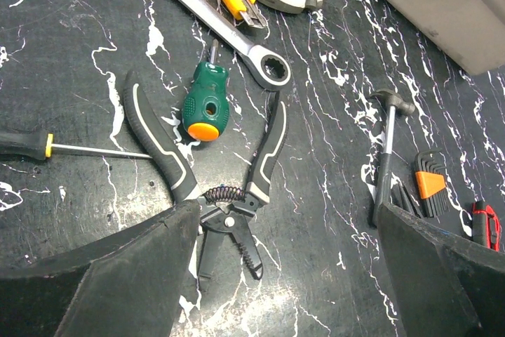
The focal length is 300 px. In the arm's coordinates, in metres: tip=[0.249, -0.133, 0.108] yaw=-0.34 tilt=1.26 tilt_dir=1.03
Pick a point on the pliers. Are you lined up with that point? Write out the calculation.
Pliers: pixel (221, 221)
Going straight down, the gripper lands at: (225, 229)
Gap right in the image ~ -0.003 m
Gap up in the image ~ 0.006 m
Image right, in the arm's axes = (cos(yaw), sin(yaw)) = (cos(-0.34), sin(-0.34)) = (0.943, -0.333)
Image up, in the arm's axes = (-sin(yaw), cos(yaw)) = (0.333, 0.943)
Move = gap right * image right + gap up * image up = -0.003 * (0.943, -0.333) + 0.006 * (0.333, 0.943) = (-0.001, 0.007) m
Goal = tip + move = (0.249, -0.133) + (-0.001, 0.007) = (0.248, -0.126) m
Length of the move = sqrt((-0.001)**2 + 0.007**2) = 0.007 m
Lined up (within 0.02 m)? 0.007 < 0.02, so yes
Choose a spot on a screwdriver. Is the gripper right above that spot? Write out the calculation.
Screwdriver: pixel (205, 111)
Going straight down, the gripper lands at: (225, 229)
Gap right in the image ~ -0.030 m
Gap up in the image ~ 0.075 m
Image right, in the arm's axes = (cos(yaw), sin(yaw)) = (cos(-0.34), sin(-0.34)) = (0.943, -0.333)
Image up, in the arm's axes = (-sin(yaw), cos(yaw)) = (0.333, 0.943)
Move = gap right * image right + gap up * image up = -0.030 * (0.943, -0.333) + 0.075 * (0.333, 0.943) = (-0.003, 0.081) m
Goal = tip + move = (0.249, -0.133) + (-0.003, 0.081) = (0.246, -0.052) m
Length of the move = sqrt((-0.003)**2 + 0.081**2) = 0.081 m
Lined up (within 0.02 m)? 0.081 >= 0.02, so no
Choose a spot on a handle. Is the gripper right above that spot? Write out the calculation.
Handle: pixel (160, 147)
Going straight down, the gripper lands at: (225, 229)
Gap right in the image ~ -0.053 m
Gap up in the image ~ 0.051 m
Image right, in the arm's axes = (cos(yaw), sin(yaw)) = (cos(-0.34), sin(-0.34)) = (0.943, -0.333)
Image up, in the arm's axes = (-sin(yaw), cos(yaw)) = (0.333, 0.943)
Move = gap right * image right + gap up * image up = -0.053 * (0.943, -0.333) + 0.051 * (0.333, 0.943) = (-0.033, 0.066) m
Goal = tip + move = (0.249, -0.133) + (-0.033, 0.066) = (0.216, -0.067) m
Length of the move = sqrt((-0.033)**2 + 0.066**2) = 0.074 m
Lined up (within 0.02 m)? 0.074 >= 0.02, so no
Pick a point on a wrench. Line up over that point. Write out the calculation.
Wrench: pixel (265, 62)
Going straight down, the gripper lands at: (225, 229)
Gap right in the image ~ 0.026 m
Gap up in the image ~ 0.157 m
Image right, in the arm's axes = (cos(yaw), sin(yaw)) = (cos(-0.34), sin(-0.34)) = (0.943, -0.333)
Image up, in the arm's axes = (-sin(yaw), cos(yaw)) = (0.333, 0.943)
Move = gap right * image right + gap up * image up = 0.026 * (0.943, -0.333) + 0.157 * (0.333, 0.943) = (0.077, 0.139) m
Goal = tip + move = (0.249, -0.133) + (0.077, 0.139) = (0.326, 0.006) m
Length of the move = sqrt(0.077**2 + 0.139**2) = 0.159 m
Lined up to begin with (within 0.02 m)? 0.159 >= 0.02, so no
